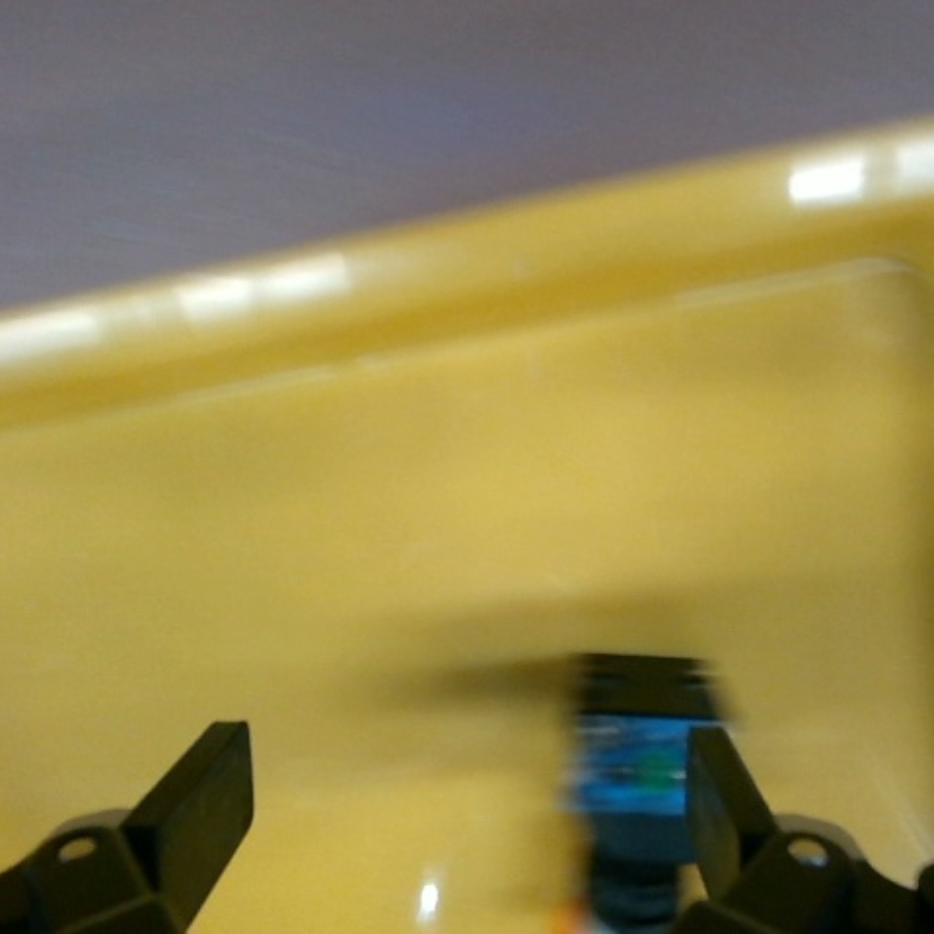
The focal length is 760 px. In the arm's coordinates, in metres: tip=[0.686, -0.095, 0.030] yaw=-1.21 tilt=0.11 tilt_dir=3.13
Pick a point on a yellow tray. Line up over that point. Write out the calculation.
Yellow tray: pixel (783, 413)
Spot straight below the gripper: (489, 668)
Gap right in the picture ≈ 0.072 m
Gap up in the picture ≈ 0.068 m
Picture right, in the arm's axes = (cos(yaw), sin(yaw)) = (cos(-1.21), sin(-1.21)) = (0.353, -0.936)
Picture up, in the arm's axes = (-sin(yaw), cos(yaw)) = (0.936, 0.353)
Move = gap right × picture right + gap up × picture up = 0.072 × (0.353, -0.936) + 0.068 × (0.936, 0.353) = (0.089, -0.043) m
New position = tip + move = (0.686, -0.095) + (0.089, -0.043) = (0.775, -0.138) m
Distance to move = √(0.089² + (-0.043)²) = 0.099 m
Lined up before the move (within 0.02 m)? 0.099 ≥ 0.02, so no
